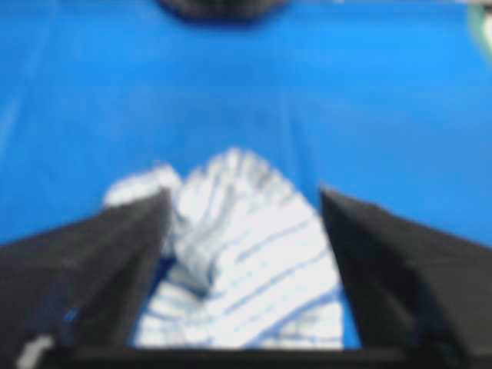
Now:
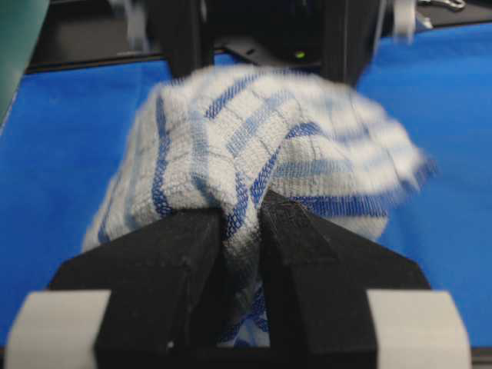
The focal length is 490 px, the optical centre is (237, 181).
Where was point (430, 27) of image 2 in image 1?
out of view
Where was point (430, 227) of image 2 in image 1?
[328, 153]
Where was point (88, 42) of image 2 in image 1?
out of view
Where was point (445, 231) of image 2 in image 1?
[341, 157]
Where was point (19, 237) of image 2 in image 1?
out of view
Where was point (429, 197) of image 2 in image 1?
[330, 129]
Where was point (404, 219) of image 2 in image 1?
[306, 145]
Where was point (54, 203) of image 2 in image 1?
out of view
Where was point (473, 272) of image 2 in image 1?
[361, 192]
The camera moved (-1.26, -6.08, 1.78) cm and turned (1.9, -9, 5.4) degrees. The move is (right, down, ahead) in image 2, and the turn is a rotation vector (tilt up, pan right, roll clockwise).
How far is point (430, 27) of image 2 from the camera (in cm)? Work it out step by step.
In image 1: out of view, so can't triangulate
Estimated depth ≈ 58.1 cm
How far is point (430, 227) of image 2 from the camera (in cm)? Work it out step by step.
In image 1: (328, 153)
Lens distortion: small
Without the rotation = (328, 153) rotated by (-1.9, 9, -5.4) degrees = (408, 156)
Parallax in y = 156 - 227 = -71 px
Pixels from centre = 156 - 181 = -25 px
Depth = (focal length · move down - pixels from centre · move ahead) / parallax = (490 · (-6.08) - (-25) · 1.78) / (-71) = (-2979.2 - (-44.5)) / (-71) = -2934.7 / (-71) = 41.3 cm
